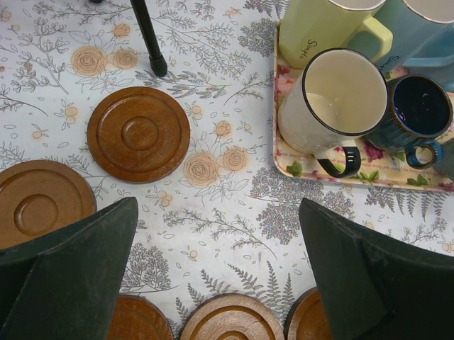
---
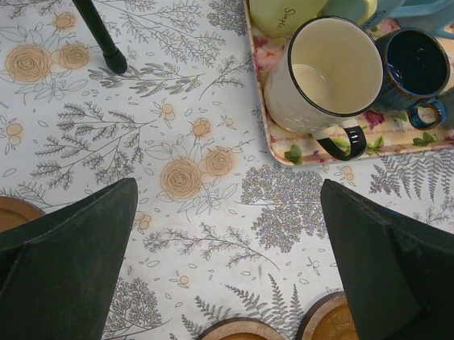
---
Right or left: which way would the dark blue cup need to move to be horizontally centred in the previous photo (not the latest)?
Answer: left
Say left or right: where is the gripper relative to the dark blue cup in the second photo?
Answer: left
